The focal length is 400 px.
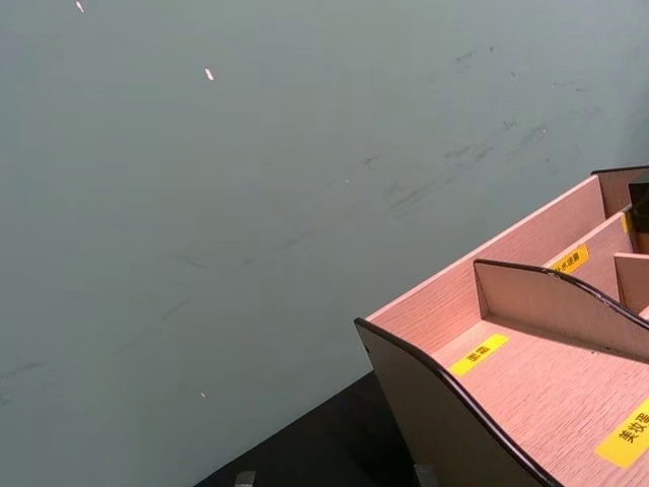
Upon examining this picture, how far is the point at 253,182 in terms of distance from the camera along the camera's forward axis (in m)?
0.384

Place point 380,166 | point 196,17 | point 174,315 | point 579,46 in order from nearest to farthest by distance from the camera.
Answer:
point 196,17, point 174,315, point 380,166, point 579,46

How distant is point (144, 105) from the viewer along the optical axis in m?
0.342

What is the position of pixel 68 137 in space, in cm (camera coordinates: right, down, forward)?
(-21.4, -8.3, 32.9)

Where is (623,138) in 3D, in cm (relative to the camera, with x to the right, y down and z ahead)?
(39.5, -13.2, 52.6)

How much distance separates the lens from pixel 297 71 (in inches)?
14.93

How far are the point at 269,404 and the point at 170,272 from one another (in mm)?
178

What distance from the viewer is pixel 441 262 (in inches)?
18.45

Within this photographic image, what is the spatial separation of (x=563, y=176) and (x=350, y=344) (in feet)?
1.127

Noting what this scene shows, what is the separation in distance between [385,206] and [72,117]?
0.301 metres

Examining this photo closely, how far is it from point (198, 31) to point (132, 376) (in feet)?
1.057

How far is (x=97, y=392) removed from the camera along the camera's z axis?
14.59 inches

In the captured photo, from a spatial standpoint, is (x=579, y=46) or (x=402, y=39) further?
(x=579, y=46)

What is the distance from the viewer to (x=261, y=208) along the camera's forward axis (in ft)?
1.281

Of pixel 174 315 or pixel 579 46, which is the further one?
pixel 579 46

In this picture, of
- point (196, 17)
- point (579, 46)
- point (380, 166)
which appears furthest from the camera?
point (579, 46)

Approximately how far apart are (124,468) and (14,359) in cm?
14.8

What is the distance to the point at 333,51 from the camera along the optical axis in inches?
15.21

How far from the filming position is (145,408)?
38.7cm

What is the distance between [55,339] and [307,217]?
254 millimetres

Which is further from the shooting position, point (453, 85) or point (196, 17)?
point (453, 85)

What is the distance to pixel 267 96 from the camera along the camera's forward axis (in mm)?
374

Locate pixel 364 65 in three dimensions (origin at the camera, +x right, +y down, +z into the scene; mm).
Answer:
(38, -172, 399)
